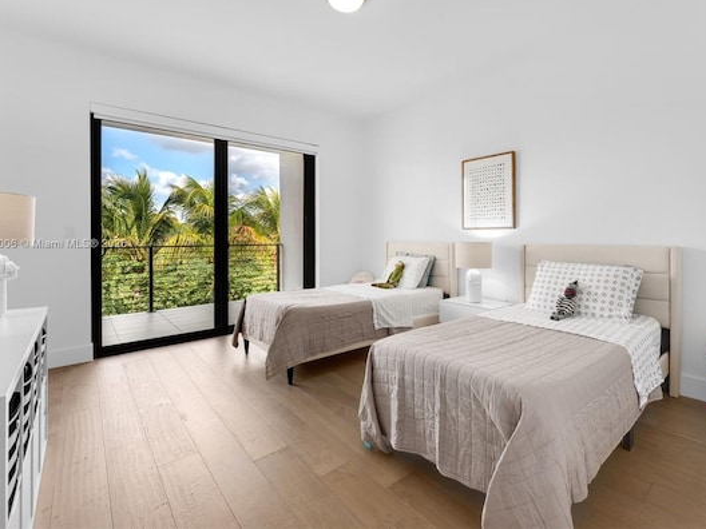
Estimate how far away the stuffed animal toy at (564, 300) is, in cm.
259.0
